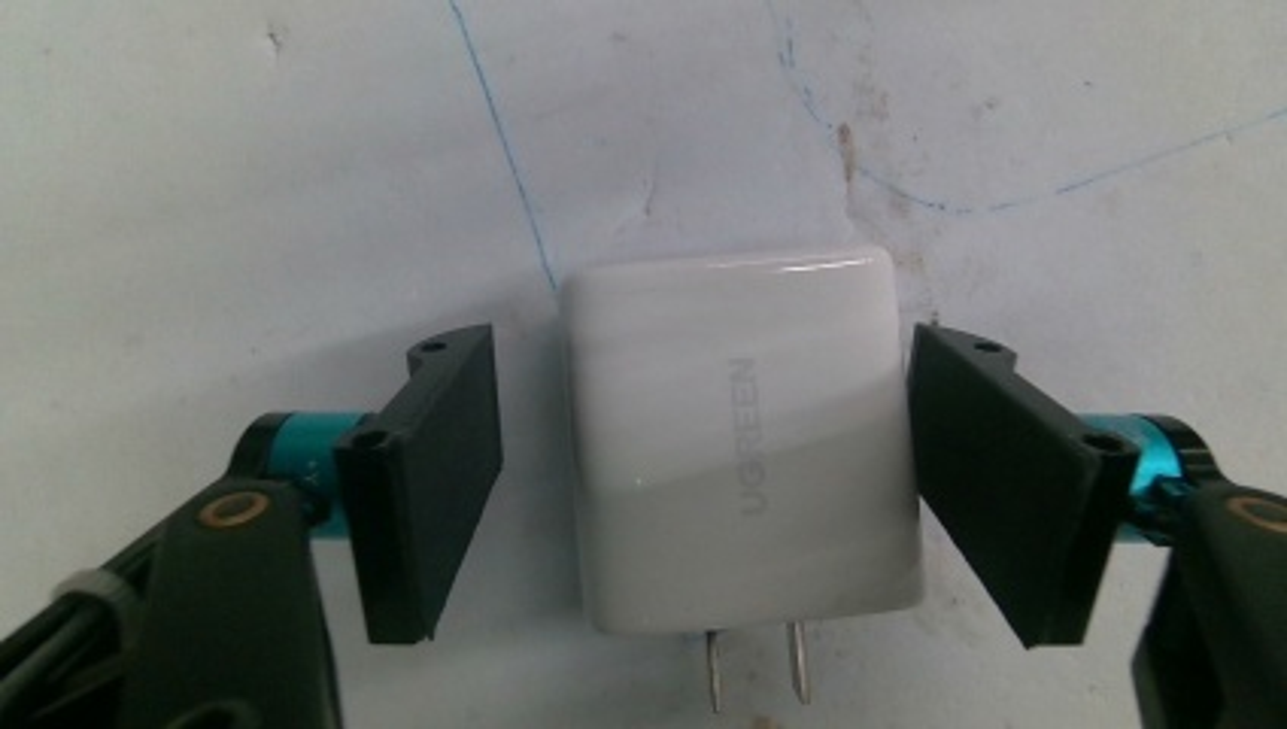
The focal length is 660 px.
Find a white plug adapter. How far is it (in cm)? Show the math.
Location: (748, 523)
Edges: (729, 259), (755, 623)
Apparent span = √((755 - 729)² + (623 - 259)²) = 365 px
Physical span ≈ 4.8 cm
Distance from the camera = focal length · physical span / apparent span = 660 · 4.8 / 365 = 8.7 cm
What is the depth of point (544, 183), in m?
0.118
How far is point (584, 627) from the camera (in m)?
0.112
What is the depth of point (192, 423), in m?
0.115
